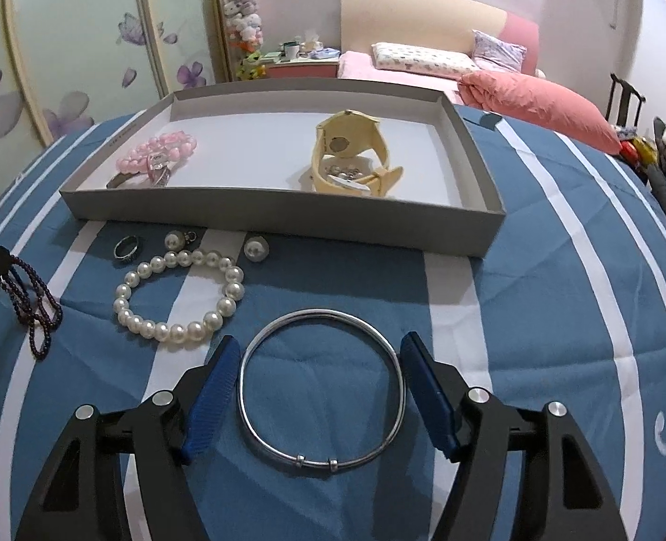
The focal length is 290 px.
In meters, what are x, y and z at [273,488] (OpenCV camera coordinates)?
(-0.022, 0.084, 0.088)

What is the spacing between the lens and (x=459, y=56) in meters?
1.382

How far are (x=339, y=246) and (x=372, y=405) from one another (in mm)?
86

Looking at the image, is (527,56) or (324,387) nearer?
(324,387)

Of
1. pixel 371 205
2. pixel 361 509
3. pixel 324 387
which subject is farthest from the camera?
pixel 371 205

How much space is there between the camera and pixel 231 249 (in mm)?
160

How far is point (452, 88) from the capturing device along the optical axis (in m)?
1.205

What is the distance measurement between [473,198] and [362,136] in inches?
3.53

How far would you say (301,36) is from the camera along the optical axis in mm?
1560

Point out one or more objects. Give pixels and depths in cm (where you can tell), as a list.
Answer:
- cream watch (350,152): 20.6 cm
- pink bead bracelet (163,147)
- dark ring (127,246)
- silver bangle (322,388)
- grey tray (274,215): 15.1 cm
- pearl bracelet (180,296)

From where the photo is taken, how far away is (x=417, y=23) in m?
1.363

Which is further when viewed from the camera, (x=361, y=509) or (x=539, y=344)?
(x=539, y=344)

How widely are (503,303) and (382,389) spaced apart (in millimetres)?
81

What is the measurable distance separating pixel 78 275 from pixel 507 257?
286mm

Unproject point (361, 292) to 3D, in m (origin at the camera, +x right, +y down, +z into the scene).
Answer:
(0.014, 0.011, 0.143)

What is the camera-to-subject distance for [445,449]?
0.215 feet

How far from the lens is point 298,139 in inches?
9.27

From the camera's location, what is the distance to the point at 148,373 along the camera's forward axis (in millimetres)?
113
